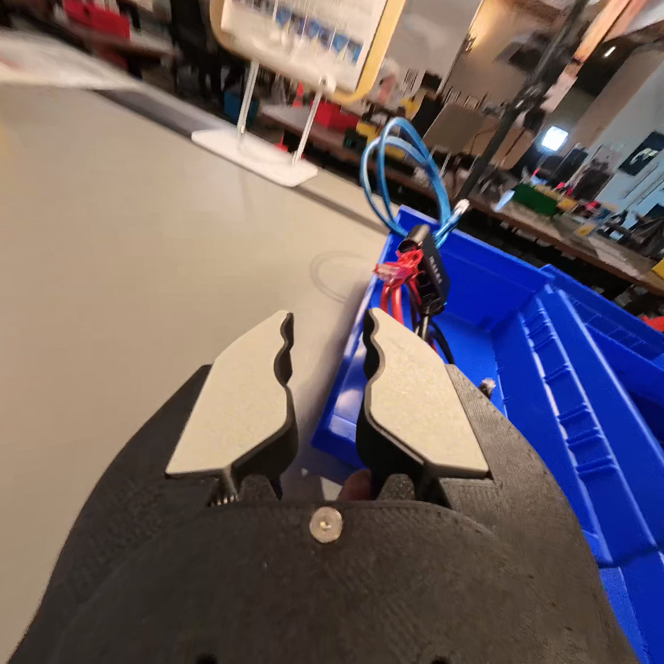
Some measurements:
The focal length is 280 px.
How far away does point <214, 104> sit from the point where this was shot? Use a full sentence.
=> The estimated depth of point <214, 104> from the camera is 3.701 meters.
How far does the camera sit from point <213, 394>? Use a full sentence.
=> Seen from the camera, point <213, 394> lies at a depth of 0.082 meters.
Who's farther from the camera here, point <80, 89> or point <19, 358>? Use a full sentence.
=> Between point <80, 89> and point <19, 358>, the more distant from the lens is point <80, 89>.
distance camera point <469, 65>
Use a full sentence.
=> The depth of point <469, 65> is 4.883 meters.
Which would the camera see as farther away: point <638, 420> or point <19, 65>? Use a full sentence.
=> Between point <638, 420> and point <19, 65>, the one lying at greater depth is point <19, 65>.
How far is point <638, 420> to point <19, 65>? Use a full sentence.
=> Point <638, 420> and point <19, 65> are 1.018 meters apart.
